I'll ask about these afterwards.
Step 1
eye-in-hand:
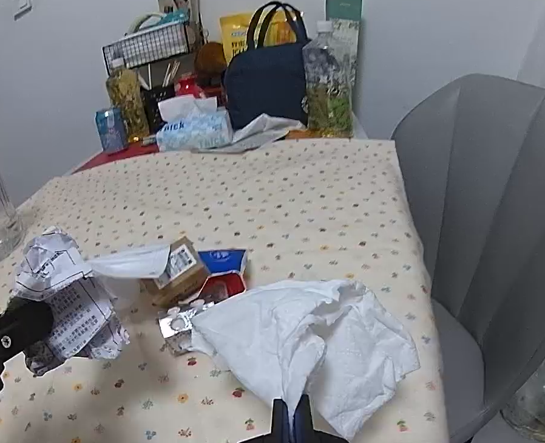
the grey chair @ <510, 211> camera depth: 0.537 m
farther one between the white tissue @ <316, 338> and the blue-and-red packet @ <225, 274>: the blue-and-red packet
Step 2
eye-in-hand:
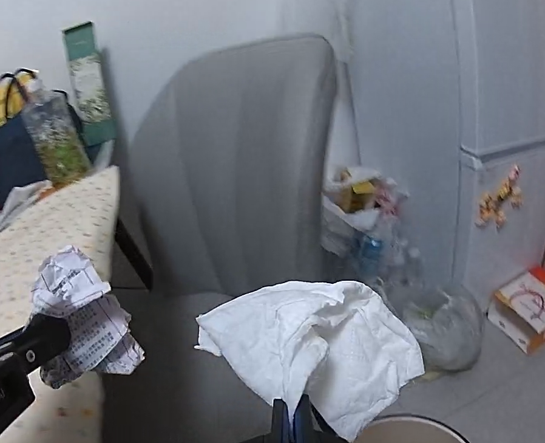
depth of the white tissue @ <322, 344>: 0.130 m
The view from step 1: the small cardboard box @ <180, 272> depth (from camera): 0.261 m
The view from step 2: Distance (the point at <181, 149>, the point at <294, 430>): 0.635 m
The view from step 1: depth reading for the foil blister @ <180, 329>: 0.245 m
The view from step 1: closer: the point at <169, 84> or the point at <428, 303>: the point at <428, 303>
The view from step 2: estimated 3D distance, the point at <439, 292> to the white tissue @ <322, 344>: 0.836 m
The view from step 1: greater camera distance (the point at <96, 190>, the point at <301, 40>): the point at <301, 40>
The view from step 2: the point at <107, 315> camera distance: 0.183 m
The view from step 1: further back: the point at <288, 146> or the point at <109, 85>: the point at <109, 85>
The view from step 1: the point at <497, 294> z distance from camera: 0.549 m
